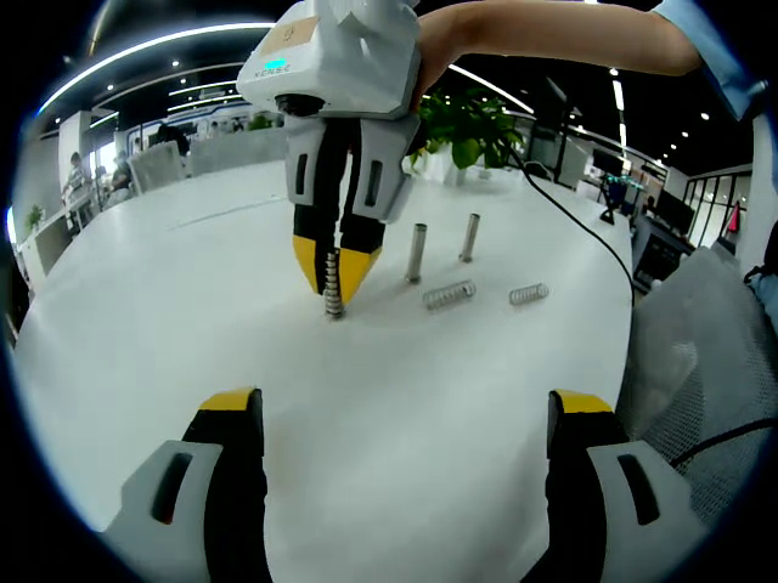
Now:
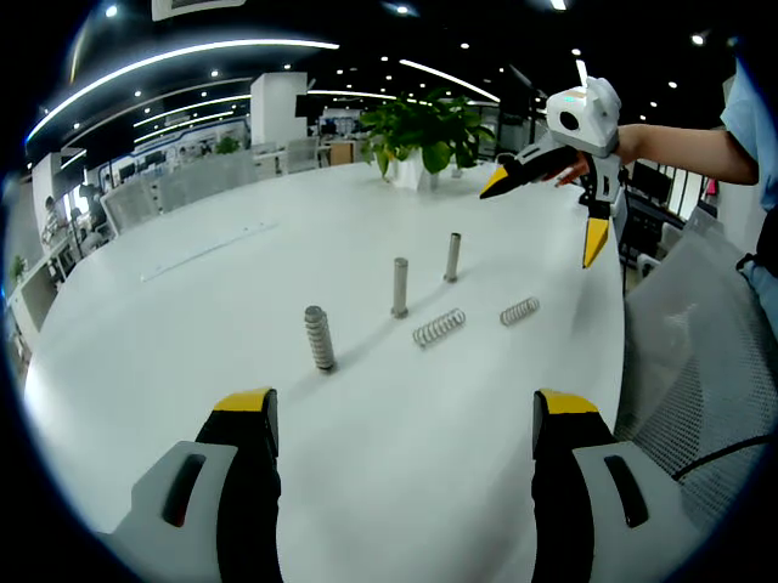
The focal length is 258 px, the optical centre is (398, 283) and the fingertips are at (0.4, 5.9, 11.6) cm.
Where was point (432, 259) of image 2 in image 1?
[449, 243]
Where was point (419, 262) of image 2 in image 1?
[437, 244]
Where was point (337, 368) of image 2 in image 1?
[346, 316]
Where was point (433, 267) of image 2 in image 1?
[450, 247]
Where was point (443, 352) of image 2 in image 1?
[450, 318]
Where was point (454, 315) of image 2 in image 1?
[464, 286]
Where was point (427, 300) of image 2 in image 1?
[440, 272]
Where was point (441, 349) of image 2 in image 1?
[449, 316]
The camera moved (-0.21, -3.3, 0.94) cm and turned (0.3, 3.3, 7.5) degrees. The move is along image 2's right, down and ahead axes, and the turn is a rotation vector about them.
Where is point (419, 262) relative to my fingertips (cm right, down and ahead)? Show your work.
In image 1: (437, 244)
Lens distortion: too large to triangulate
Estimated depth ≈ 34.1 cm
Right of the camera = (x - centre x) * depth / focal length = (419 - 398) * 34.1 / 258 = 2.8 cm
Down from the camera = (y - centre y) * depth / focal length = (262 - 283) * 34.1 / 258 = -2.8 cm
Offset = (right, down, depth) - fingertips = (2.8, -2.8, 34.1) - (0.4, 5.9, 11.6) = (2.4, -8.7, 22.5) cm
Between the fingers? no
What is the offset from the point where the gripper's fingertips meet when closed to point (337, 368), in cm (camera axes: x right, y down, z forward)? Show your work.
In image 1: (346, 316)
Lens distortion: too large to triangulate
Estimated depth ≈ 19.4 cm
Right of the camera ≈ -4.9 cm
Down from the camera ≈ 6.8 cm
Offset = (right, down, depth) - fingertips = (-4.9, 6.8, 19.4) - (0.4, 5.9, 11.6) = (-5.3, 0.9, 7.8) cm
Between the fingers? no
